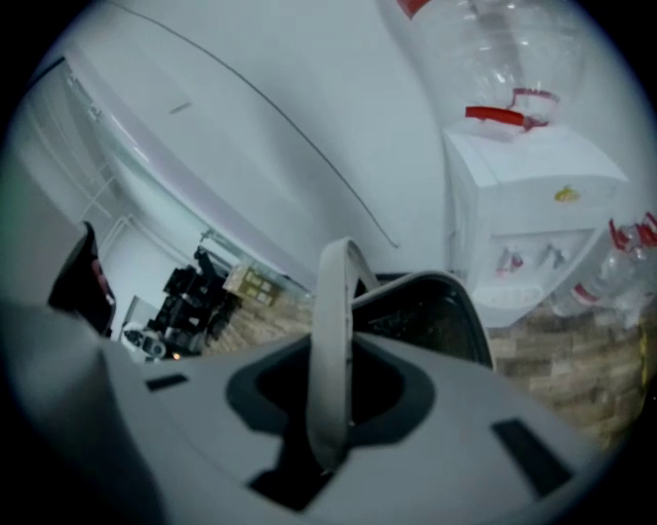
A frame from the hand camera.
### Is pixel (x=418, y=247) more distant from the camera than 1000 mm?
no

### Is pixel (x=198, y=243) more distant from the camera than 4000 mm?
no

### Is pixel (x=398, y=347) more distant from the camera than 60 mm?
yes

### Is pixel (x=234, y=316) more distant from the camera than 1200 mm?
yes

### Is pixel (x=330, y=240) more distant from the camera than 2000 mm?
no

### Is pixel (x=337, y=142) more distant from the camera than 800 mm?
no

